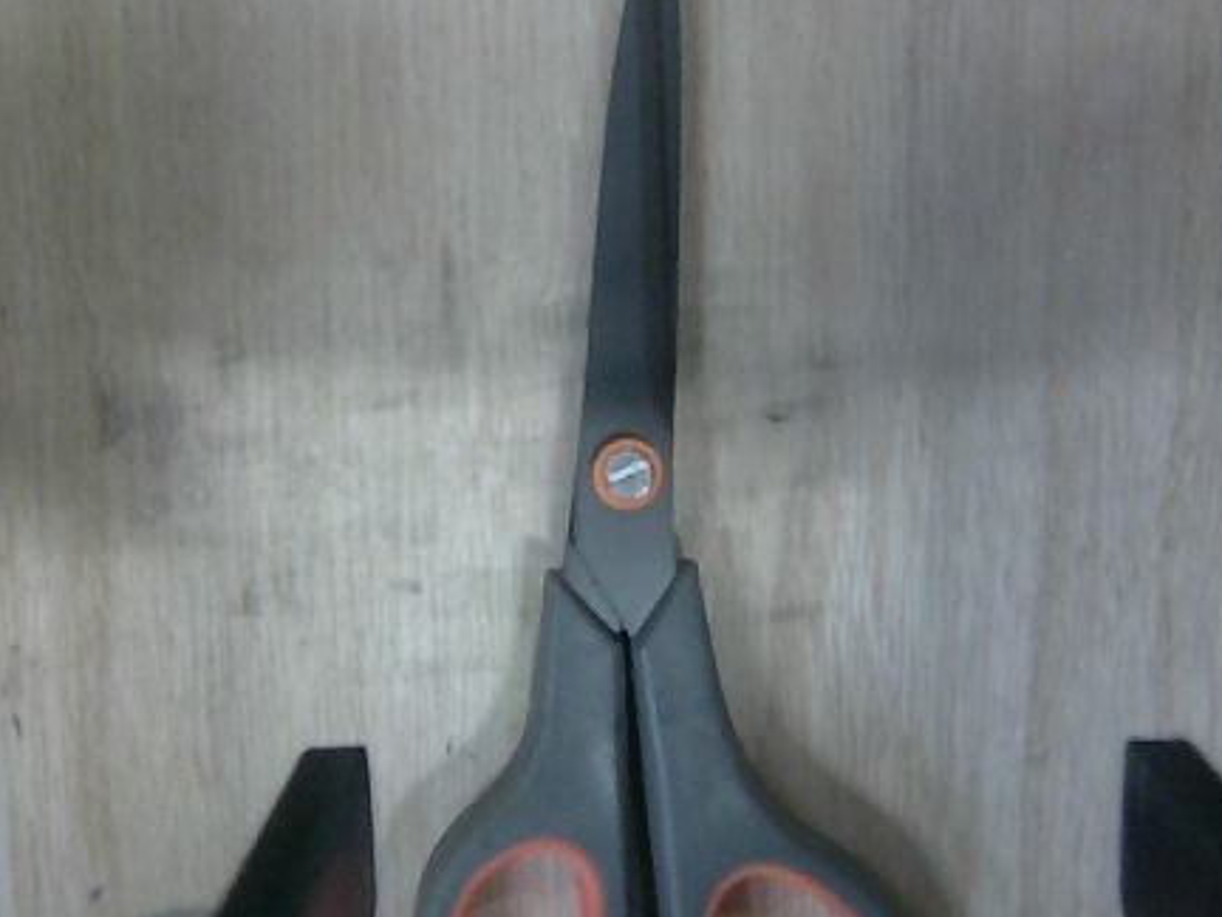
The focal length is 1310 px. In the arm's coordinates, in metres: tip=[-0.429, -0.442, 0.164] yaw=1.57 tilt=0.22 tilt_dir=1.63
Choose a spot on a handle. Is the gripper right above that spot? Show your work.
Handle: at (722, 836)
Where the gripper would land: (672, 679)
Gap right in the picture ~ 0.007 m
Gap up in the picture ~ -0.025 m
Picture right, in the arm's axes = (cos(yaw), sin(yaw)) = (cos(1.57), sin(1.57)) = (0.001, 1.000)
Picture up, in the arm's axes = (-sin(yaw), cos(yaw)) = (-1.000, 0.001)
Move = gap right * picture right + gap up * picture up = 0.007 * (0.001, 1.000) + (-0.025) * (-1.000, 0.001) = (0.025, 0.007) m
Target = tip + move = (-0.429, -0.442) + (0.025, 0.007) = (-0.404, -0.435) m
Distance to move = sqrt(0.025**2 + 0.007**2) = 0.026 m
Lined up (within 0.02 m)? 0.026 >= 0.02, so no
